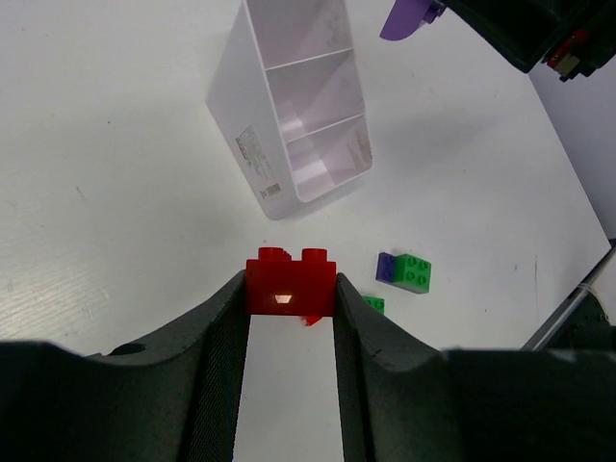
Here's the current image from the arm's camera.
What's farther from the viewpoint: the surface at x=340, y=191 or the red lego at x=290, y=287?
The surface at x=340, y=191.
How much distance separates the camera from the surface at x=459, y=69 (inches)? Write numbers in words.
Twenty-three inches.
Please report the distance between the lens and the surface at x=565, y=215. Give it in inches. Write numbers in words.
Twenty-five inches.
Is the surface at x=159, y=249 nearer than 30 inches to the camera or not?
Yes.
Roughly how far is the red lego at x=290, y=287 from the surface at x=459, y=69 in the actual scene (inches)? Write numbers in words.
Twenty-three inches.
Which is more close to camera, the surface at x=305, y=251 or the surface at x=536, y=332?
The surface at x=305, y=251.
Could you estimate how far the surface at x=214, y=146 is from the camera (inches)? Write numbers in words.
Fourteen inches.
